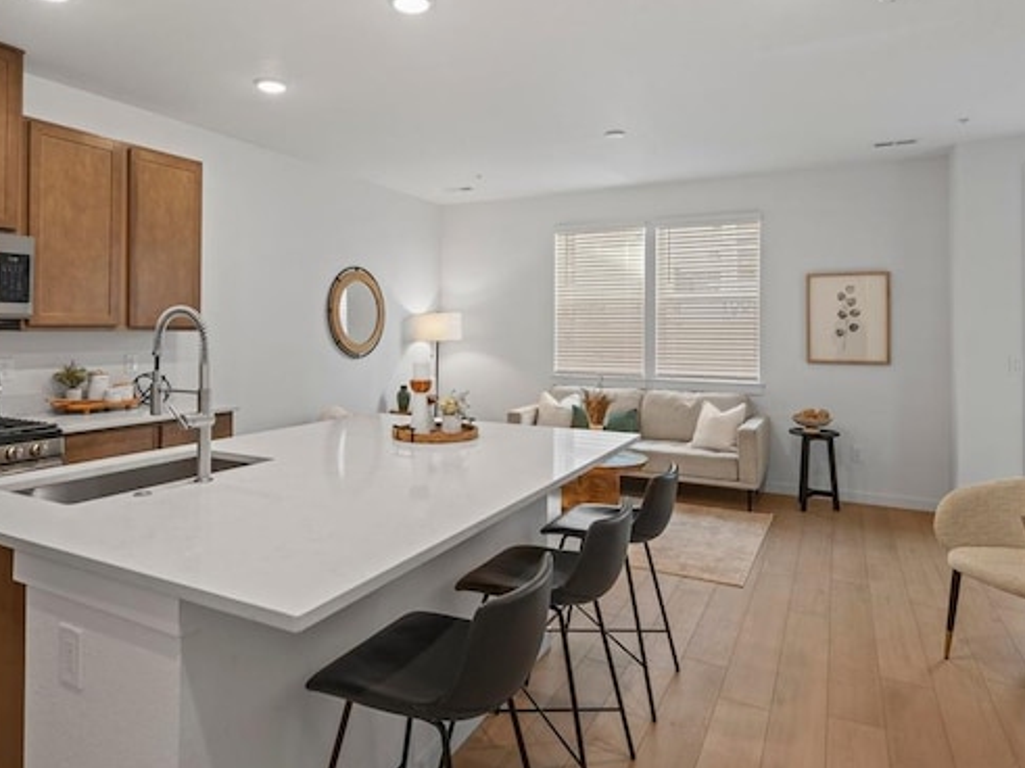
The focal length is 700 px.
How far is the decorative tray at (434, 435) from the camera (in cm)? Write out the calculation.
Edges: (391, 434), (478, 435)
Real span ~ 34.8 cm
Span in pixels = sqrt((478 - 391)**2 + (435 - 434)**2) = 87 px
Distance = focal length * real span / span in pixels = 700 * 34.8 / 87 = 280.0 cm
